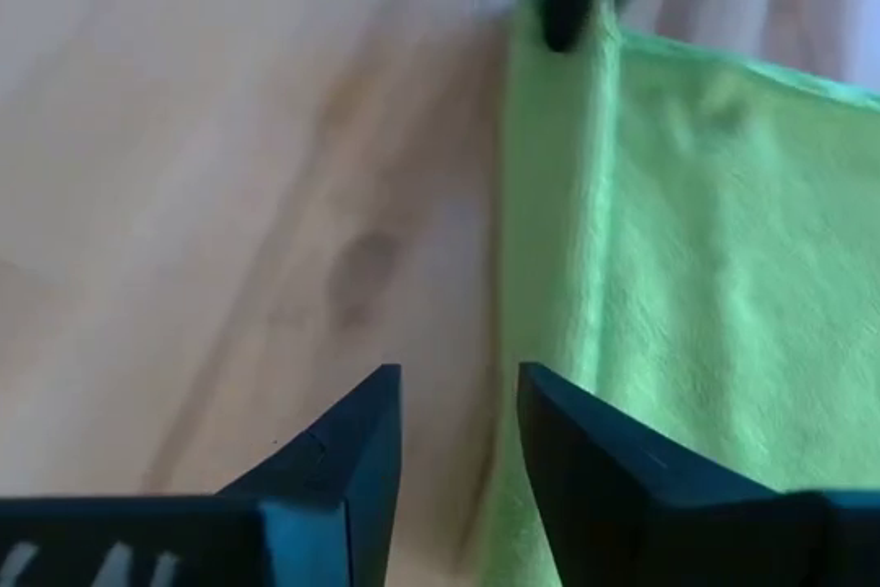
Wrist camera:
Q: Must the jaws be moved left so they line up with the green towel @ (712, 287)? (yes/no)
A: No
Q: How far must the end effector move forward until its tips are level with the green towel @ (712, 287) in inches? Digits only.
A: 3.0
